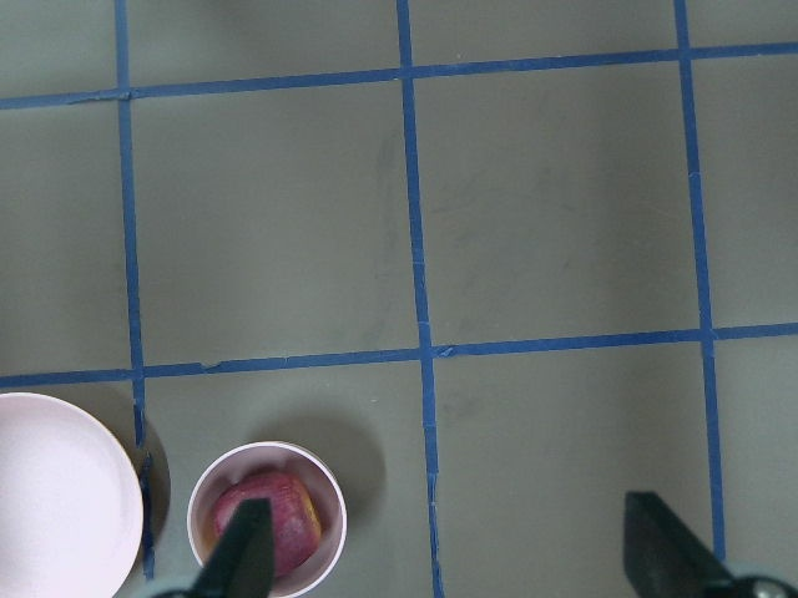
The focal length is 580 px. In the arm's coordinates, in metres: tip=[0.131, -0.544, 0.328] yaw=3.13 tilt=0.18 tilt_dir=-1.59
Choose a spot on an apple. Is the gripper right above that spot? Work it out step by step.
Apple: pixel (294, 520)
Where the gripper would land: (420, 398)
Gap right in the image ≈ -0.095 m
Gap up in the image ≈ -0.082 m
Image right, in the arm's axes = (cos(yaw), sin(yaw)) = (cos(3.13), sin(3.13)) = (-1.000, 0.012)
Image up, in the arm's axes = (-sin(yaw), cos(yaw)) = (-0.012, -1.000)
Move = gap right * image right + gap up * image up = -0.095 * (-1.000, 0.012) + (-0.082) * (-0.012, -1.000) = (0.096, 0.081) m
New position = tip + move = (0.131, -0.544) + (0.096, 0.081) = (0.227, -0.463) m
Length of the move = sqrt(0.096^2 + 0.081^2) = 0.126 m
Lined up (within 0.02 m)? 0.126 >= 0.02, so no
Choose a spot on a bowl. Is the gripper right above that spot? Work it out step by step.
Bowl: pixel (253, 457)
Where the gripper would land: (420, 398)
Gap right in the image ≈ -0.137 m
Gap up in the image ≈ -0.044 m
Image right, in the arm's axes = (cos(yaw), sin(yaw)) = (cos(3.13), sin(3.13)) = (-1.000, 0.012)
Image up, in the arm's axes = (-sin(yaw), cos(yaw)) = (-0.012, -1.000)
Move = gap right * image right + gap up * image up = -0.137 * (-1.000, 0.012) + (-0.044) * (-0.012, -1.000) = (0.138, 0.042) m
New position = tip + move = (0.131, -0.544) + (0.138, 0.042) = (0.269, -0.502) m
Length of the move = sqrt(0.138^2 + 0.042^2) = 0.144 m
Lined up (within 0.02 m)? 0.144 >= 0.02, so no
